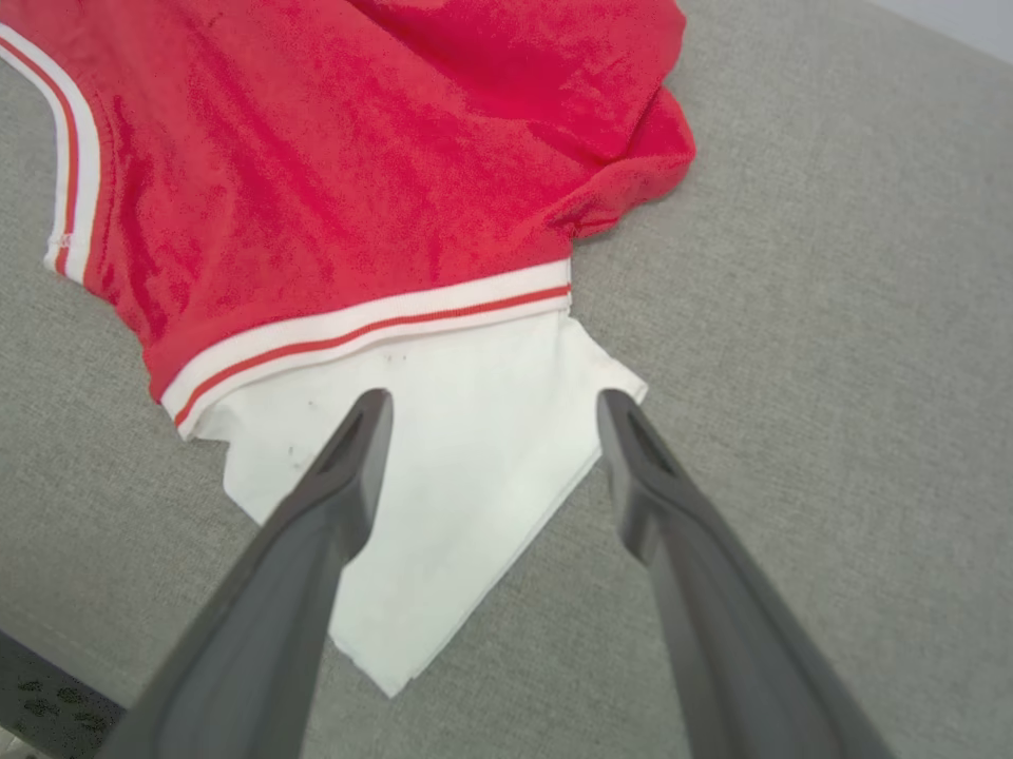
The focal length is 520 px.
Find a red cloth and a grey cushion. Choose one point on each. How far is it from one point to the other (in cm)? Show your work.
Red cloth: at (351, 154), depth ≈ 21.1 cm
Grey cushion: at (877, 304), depth ≈ 21.6 cm
Gap across the image ≈ 23.1 cm
Depth gap = 21.6 - 21.1 = 0.5 cm
Straight-line distance = √(gap across the image² + depth gap²) = √(23.1² + 0.5²) = 23.1 cm
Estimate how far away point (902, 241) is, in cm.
22.9
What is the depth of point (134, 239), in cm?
20.1
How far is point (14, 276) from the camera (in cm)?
20.0
